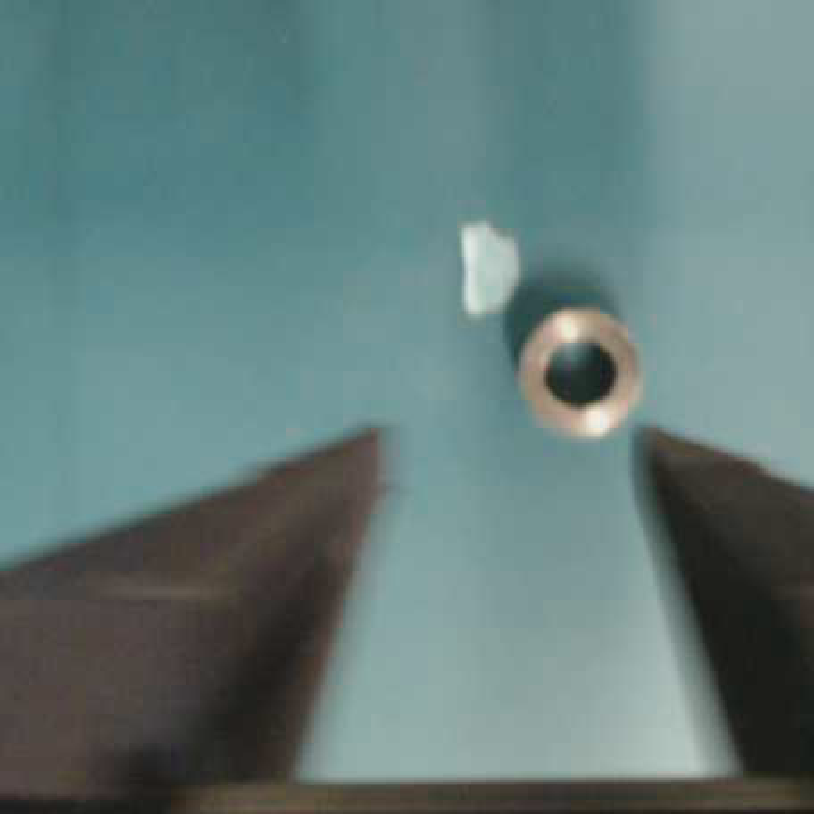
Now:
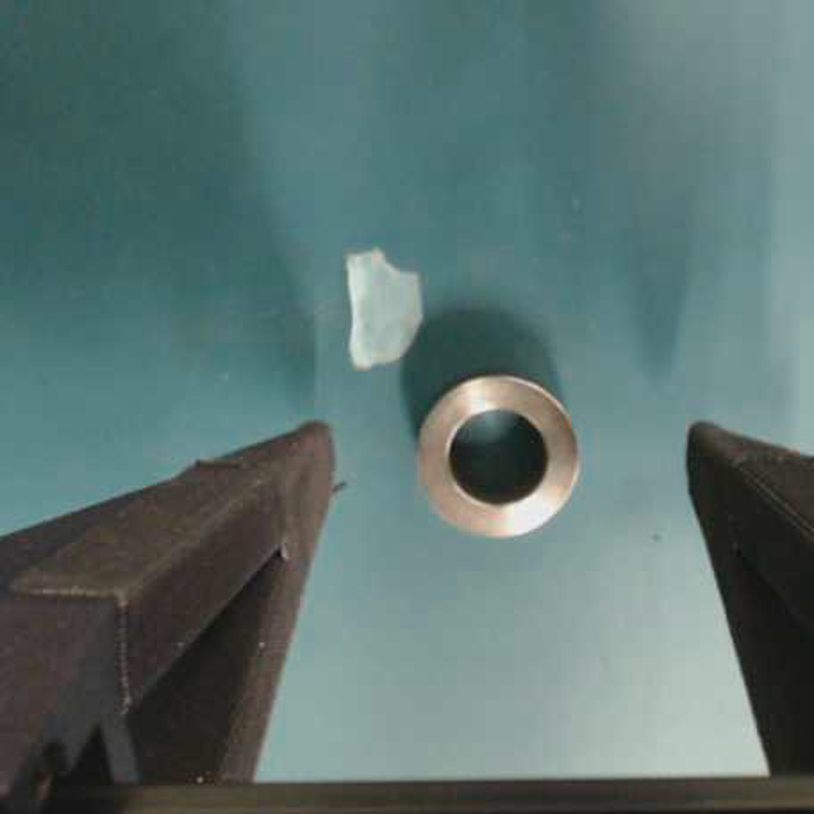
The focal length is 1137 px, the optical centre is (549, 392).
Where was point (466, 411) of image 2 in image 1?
[555, 339]
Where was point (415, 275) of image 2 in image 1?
[512, 240]
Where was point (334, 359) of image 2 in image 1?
[452, 306]
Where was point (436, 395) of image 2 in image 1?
[531, 327]
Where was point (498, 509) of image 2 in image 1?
[580, 415]
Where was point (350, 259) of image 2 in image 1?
[463, 231]
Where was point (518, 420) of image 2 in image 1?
[595, 344]
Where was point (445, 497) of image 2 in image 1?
[540, 405]
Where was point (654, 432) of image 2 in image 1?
[696, 354]
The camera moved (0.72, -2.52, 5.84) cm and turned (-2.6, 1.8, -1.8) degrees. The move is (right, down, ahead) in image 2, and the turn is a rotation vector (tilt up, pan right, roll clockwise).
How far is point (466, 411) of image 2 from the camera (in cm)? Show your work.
Same point in image 1: (555, 339)
Lens distortion: small
With the camera's turn undone = (555, 339) rotated by (2.6, -1.8, 1.8) degrees = (522, 287)
Disparity in y = 287 - 411 = -124 px
Pixels from centre = 287 - 392 = -105 px
Depth = (focal length · move down - pixels from centre · move ahead) / disparity = (1137 · (-2.52) - (-105) · 5.84) / (-124) = (-2865.24 - (-613.2)) / (-124) = -2252.04 / (-124) = 18.2 cm
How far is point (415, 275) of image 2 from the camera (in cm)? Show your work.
Same point in image 1: (512, 240)
Lens distortion: small
With the camera's turn undone = (512, 240) rotated by (2.6, -1.8, 1.8) degrees = (481, 185)
Disparity in y = 185 - 275 = -90 px
Pixels from centre = 185 - 392 = -207 px
Depth = (focal length · move down - pixels from centre · move ahead) / disparity = (1137 · (-2.52) - (-207) · 5.84) / (-90) = (-2865.24 - (-1208.88)) / (-90) = -1656.36 / (-90) = 18.4 cm
